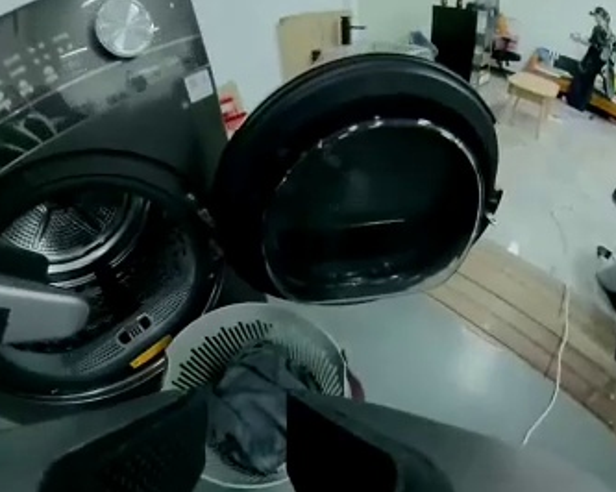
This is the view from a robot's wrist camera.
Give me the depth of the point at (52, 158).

0.211 m

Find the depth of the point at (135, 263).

0.605 m

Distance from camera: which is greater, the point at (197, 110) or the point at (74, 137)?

the point at (197, 110)

